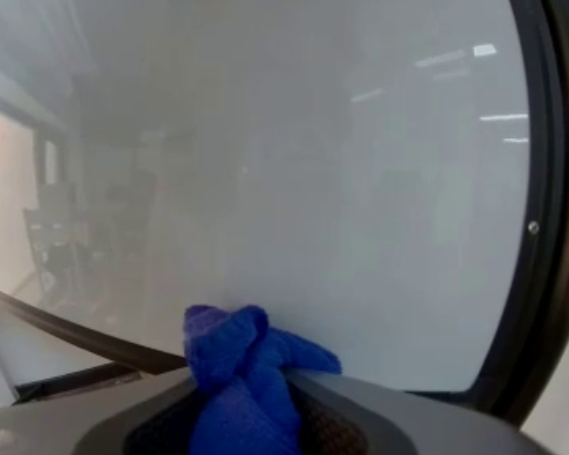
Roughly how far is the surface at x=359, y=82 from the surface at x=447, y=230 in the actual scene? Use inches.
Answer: ~2.6 inches
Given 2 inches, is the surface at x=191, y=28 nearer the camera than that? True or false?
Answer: false
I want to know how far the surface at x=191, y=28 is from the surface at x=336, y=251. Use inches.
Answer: ~4.6 inches
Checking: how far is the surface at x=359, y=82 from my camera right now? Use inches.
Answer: ~3.4 inches
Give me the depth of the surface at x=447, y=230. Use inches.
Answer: ~3.6 inches
